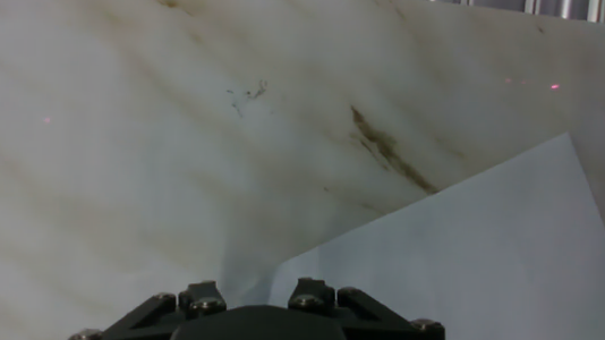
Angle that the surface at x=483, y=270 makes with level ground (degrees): 0 degrees
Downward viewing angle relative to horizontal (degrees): 78 degrees
